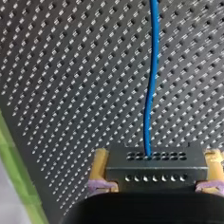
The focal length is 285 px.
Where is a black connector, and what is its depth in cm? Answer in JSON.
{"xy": [151, 162], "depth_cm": 11.4}
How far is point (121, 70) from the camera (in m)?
0.42
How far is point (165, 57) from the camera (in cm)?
40.8
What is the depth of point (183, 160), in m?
0.12
